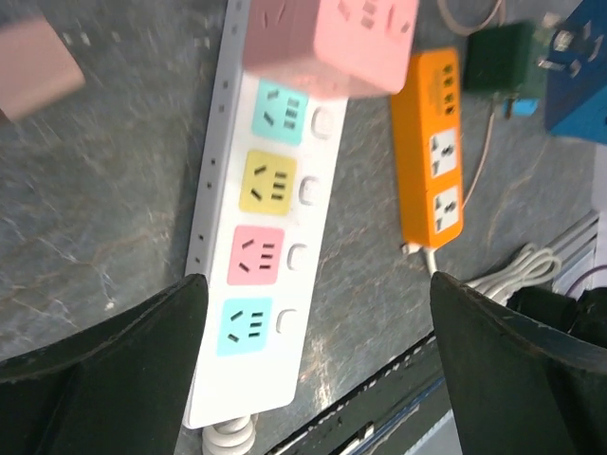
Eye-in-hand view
tcp to the pink charger along the approach axis, how far
Answer: ~8.5cm.
So if I just push forward from here, do I pass within 3cm of the pink charger? Return a boolean.
Answer: False
What is the distance that the fingertips are from the orange power strip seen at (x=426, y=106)?
Answer: ~21.1cm.
